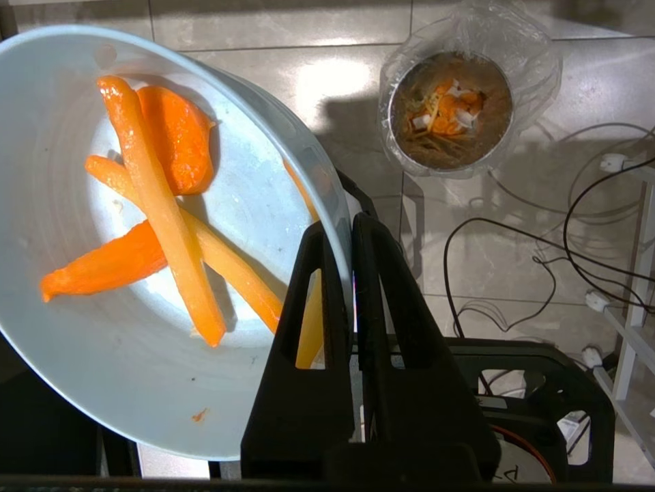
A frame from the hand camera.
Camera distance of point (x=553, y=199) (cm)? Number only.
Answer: 102.8
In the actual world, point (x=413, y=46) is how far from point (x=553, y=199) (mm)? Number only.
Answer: 558
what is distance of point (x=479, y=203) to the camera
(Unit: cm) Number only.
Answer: 106.0
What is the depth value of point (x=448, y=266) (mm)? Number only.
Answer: 1127
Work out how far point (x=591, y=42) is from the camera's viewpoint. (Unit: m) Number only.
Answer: 0.906
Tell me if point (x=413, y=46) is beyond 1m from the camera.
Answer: No
